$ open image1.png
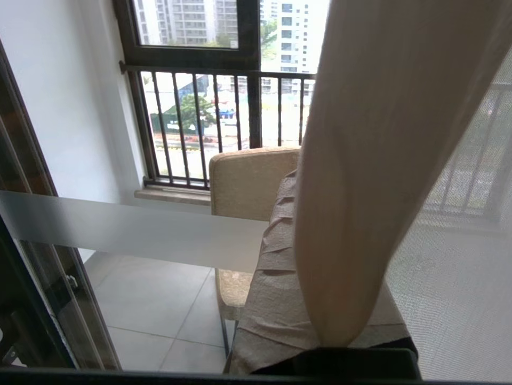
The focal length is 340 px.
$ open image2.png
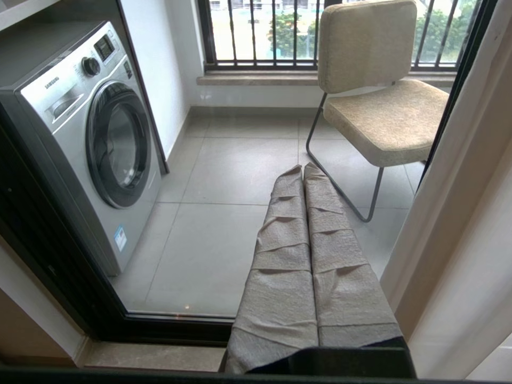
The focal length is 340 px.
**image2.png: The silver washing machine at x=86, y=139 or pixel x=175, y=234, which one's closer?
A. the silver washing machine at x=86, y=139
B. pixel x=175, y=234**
A.

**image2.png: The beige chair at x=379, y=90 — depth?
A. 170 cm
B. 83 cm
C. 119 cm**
A.

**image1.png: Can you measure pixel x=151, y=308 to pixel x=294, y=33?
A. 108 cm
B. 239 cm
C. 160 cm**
C.

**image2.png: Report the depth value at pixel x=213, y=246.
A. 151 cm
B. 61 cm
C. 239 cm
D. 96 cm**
A.

